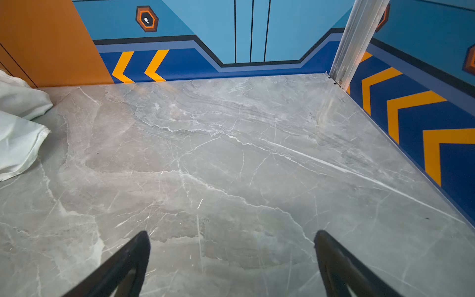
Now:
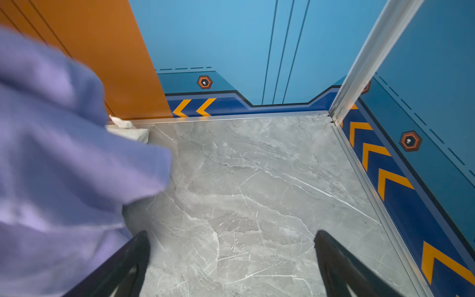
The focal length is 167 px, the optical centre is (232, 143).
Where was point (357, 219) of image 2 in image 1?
[408, 211]
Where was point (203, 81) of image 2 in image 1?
[145, 17]
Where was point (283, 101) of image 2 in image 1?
[265, 57]
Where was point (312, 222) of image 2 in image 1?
[313, 219]
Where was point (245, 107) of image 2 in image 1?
[213, 66]
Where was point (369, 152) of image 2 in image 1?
[400, 111]
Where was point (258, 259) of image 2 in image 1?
out of view
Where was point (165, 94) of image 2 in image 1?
[94, 41]
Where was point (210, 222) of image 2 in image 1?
[100, 221]
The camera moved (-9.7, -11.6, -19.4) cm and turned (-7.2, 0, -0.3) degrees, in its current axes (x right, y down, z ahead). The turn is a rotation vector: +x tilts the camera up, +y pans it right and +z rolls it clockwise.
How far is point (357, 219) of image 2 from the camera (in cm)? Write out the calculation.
Same point in image 1: (408, 211)
Lens distortion: small, but non-square pixels can throw off triangulation
Depth by eye: about 38.3 cm
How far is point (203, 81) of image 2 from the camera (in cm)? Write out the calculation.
Same point in image 1: (145, 17)
Lens distortion: small, but non-square pixels can throw off triangulation
Depth by eye: about 51.5 cm
